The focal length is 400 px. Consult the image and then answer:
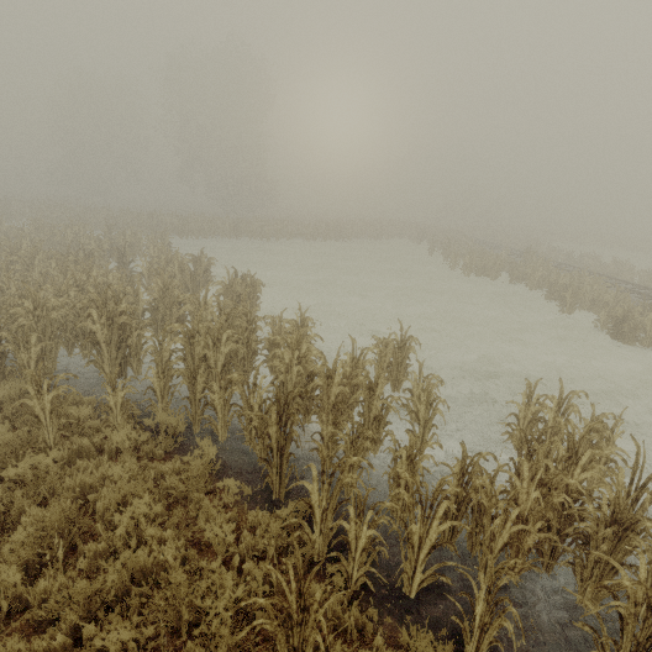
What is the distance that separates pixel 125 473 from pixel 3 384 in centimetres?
360

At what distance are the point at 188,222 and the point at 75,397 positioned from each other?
27084 millimetres

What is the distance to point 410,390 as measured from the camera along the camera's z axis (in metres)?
8.03

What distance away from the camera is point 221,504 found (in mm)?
5425

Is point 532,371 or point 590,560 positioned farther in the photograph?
point 532,371

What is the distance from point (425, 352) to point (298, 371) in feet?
21.0

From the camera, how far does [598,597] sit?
14.4 ft

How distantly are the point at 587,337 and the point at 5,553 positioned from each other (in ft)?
58.9

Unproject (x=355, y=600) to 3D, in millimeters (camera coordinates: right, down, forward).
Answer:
(309, 2879, 4100)

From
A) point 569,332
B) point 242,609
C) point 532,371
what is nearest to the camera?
point 242,609

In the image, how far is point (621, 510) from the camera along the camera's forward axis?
413 centimetres

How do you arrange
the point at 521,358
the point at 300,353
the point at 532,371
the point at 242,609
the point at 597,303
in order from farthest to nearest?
the point at 597,303 → the point at 521,358 → the point at 532,371 → the point at 300,353 → the point at 242,609

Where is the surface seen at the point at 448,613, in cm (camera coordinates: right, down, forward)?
(140, 325, 440)

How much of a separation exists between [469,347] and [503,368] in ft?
5.75

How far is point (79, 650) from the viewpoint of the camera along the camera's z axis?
147 inches

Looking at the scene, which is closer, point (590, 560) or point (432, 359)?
point (590, 560)

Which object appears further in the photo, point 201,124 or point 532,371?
point 201,124

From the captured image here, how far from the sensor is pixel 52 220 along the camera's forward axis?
3232 cm

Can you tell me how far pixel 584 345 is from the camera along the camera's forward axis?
574 inches

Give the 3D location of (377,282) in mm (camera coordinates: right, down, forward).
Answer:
(2961, -2492, 22512)

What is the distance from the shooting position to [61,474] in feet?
19.1

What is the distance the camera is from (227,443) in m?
7.15
